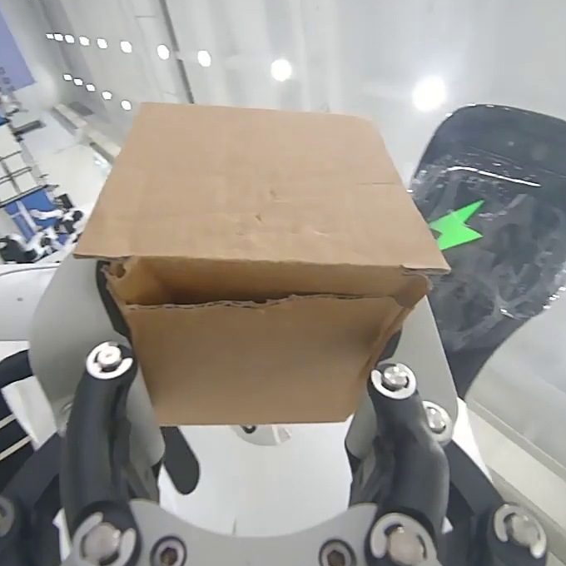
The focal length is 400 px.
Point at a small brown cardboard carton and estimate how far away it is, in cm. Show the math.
Position in the image: (267, 245)
Edge pixels: (109, 262), (427, 274)
Size in the image = √((427 − 109)² + (274 − 262)²) = 318 px
Real size ≈ 7.3 cm
Depth = focal length × real size / size in the image = 400 × 7.3 / 318 = 9.2 cm
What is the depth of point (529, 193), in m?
0.296
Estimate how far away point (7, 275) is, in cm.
42.9
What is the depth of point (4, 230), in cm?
675.9
